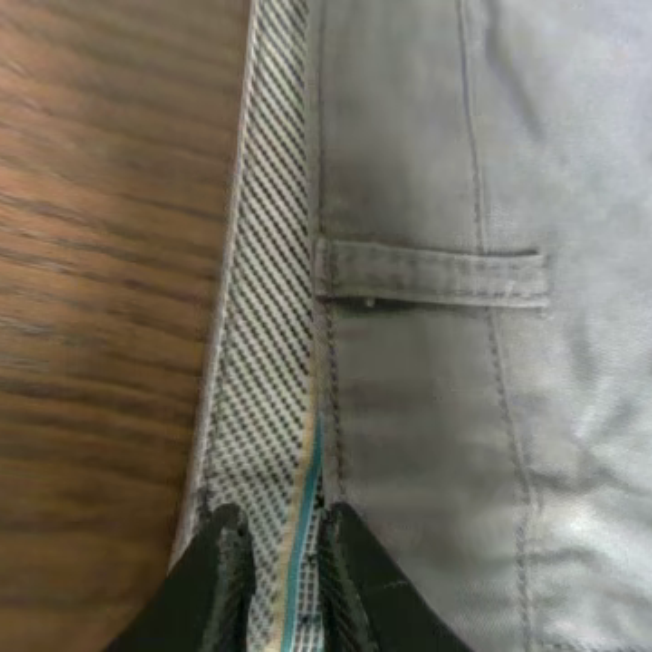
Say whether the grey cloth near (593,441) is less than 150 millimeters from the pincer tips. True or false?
true
